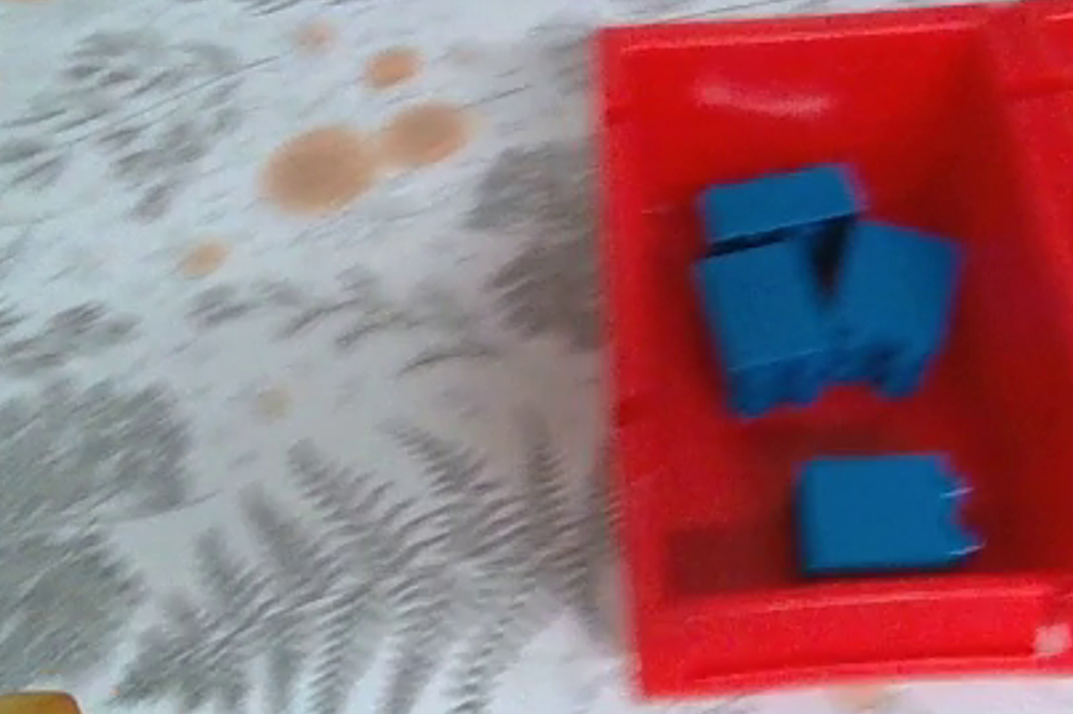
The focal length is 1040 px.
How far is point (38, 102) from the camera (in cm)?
41.0
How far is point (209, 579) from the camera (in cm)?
31.0
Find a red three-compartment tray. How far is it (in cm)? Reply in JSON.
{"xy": [965, 113], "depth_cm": 30.7}
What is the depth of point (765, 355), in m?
0.298
